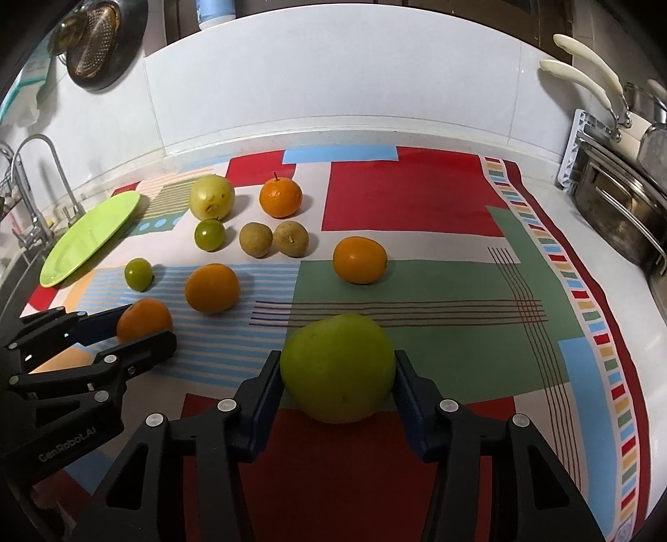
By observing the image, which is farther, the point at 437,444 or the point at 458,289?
the point at 458,289

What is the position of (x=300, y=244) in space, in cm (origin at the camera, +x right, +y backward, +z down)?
(-2.7, -18.5, -3.1)

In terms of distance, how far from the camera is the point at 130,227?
25.9cm

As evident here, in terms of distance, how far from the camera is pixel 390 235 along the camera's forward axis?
0.694 feet

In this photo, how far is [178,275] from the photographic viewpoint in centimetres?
19.0

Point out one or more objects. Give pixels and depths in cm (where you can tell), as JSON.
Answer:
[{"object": "green apple", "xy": [339, 368], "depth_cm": 8.8}, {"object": "patterned cloth", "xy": [409, 196], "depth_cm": 25.4}, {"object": "plate", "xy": [90, 238]}]

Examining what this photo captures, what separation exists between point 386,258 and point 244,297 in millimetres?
100

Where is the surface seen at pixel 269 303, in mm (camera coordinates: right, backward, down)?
(-45, -167, 11)

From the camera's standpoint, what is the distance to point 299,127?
323mm

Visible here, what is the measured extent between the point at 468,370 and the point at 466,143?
1.125 ft

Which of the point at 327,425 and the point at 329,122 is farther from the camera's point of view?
the point at 329,122

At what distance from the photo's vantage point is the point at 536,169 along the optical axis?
315 mm

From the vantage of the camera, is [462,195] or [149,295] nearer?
[149,295]

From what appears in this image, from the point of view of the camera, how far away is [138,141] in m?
0.31

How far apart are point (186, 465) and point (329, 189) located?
278 millimetres

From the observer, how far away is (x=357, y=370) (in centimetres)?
8.8

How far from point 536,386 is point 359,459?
0.12m

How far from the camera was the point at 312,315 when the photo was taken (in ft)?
0.52
